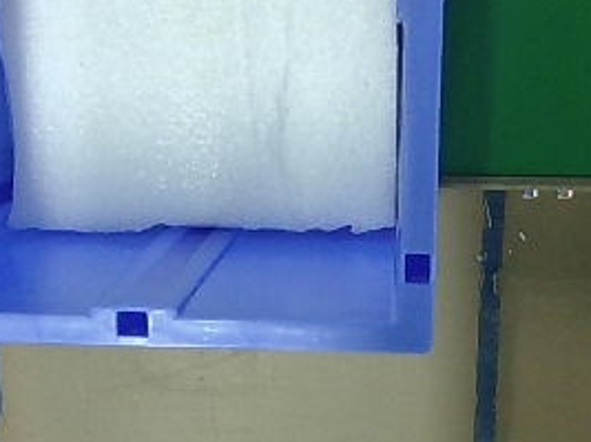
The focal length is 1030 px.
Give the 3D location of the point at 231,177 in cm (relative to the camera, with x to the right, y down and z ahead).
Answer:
(-2.7, -1.8, 44.3)

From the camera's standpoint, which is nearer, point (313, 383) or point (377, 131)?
point (377, 131)

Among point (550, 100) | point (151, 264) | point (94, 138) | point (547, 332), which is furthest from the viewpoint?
point (547, 332)

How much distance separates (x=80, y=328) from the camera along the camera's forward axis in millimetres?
349

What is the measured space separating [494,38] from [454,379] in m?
0.176

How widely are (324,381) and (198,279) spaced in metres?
0.128

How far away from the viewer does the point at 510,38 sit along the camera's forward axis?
1.258ft

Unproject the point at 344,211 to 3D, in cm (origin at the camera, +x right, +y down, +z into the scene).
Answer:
(2.1, -0.4, 44.2)

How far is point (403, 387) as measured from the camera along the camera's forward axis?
48.8 centimetres

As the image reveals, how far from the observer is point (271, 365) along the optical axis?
49.2cm

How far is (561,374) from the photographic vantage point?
18.89 inches

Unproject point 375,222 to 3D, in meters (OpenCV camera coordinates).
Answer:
(0.034, 0.000, 0.442)

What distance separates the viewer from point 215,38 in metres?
0.432

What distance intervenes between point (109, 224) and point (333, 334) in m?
0.149

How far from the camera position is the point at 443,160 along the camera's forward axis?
15.50 inches

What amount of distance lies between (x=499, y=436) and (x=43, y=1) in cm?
28.6

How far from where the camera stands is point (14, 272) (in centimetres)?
40.2

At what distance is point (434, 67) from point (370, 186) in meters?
0.122

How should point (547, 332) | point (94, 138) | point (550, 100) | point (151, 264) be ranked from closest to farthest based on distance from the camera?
1. point (550, 100)
2. point (151, 264)
3. point (94, 138)
4. point (547, 332)

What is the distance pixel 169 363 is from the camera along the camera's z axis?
1.630 feet

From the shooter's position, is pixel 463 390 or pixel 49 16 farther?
pixel 463 390

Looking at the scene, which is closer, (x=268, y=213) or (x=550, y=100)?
(x=550, y=100)

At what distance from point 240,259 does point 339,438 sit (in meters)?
0.129
